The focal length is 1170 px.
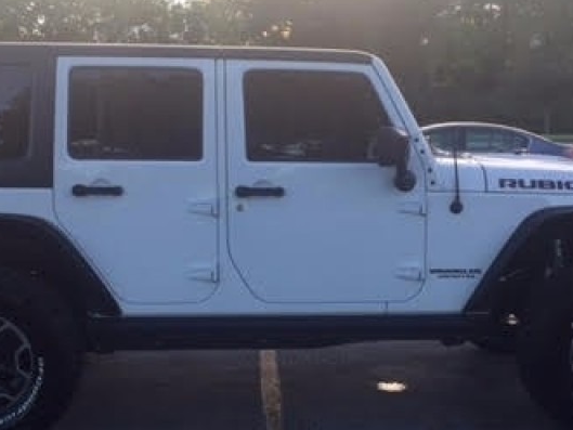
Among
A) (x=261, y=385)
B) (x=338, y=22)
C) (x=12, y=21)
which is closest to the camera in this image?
(x=261, y=385)

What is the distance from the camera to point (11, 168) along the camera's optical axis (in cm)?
575

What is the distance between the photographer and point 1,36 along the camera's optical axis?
89.5ft

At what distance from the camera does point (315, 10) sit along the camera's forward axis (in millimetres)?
46017

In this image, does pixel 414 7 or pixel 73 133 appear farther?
pixel 414 7

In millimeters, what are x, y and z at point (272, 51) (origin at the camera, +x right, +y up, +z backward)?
(-73, 843, -6038)

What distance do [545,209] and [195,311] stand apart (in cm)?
186

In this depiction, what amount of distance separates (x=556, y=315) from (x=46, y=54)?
114 inches

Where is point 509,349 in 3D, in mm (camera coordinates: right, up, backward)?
(1259, -759, -6598)

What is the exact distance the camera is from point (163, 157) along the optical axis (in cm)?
586

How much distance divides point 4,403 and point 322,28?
41315mm

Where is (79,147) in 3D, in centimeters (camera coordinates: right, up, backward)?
(-103, 33, -581)

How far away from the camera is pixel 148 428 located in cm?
626

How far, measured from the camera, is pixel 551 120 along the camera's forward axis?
185 feet

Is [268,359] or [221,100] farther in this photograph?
[268,359]

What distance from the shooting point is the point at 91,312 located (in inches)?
233

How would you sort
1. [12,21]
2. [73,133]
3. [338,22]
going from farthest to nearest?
[338,22], [12,21], [73,133]

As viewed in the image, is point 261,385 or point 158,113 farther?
point 261,385

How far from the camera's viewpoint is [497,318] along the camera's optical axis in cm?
622

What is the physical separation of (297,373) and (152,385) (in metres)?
0.94

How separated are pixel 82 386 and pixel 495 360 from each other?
2.78 metres

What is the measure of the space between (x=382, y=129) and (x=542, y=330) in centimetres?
130

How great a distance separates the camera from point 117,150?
19.2ft
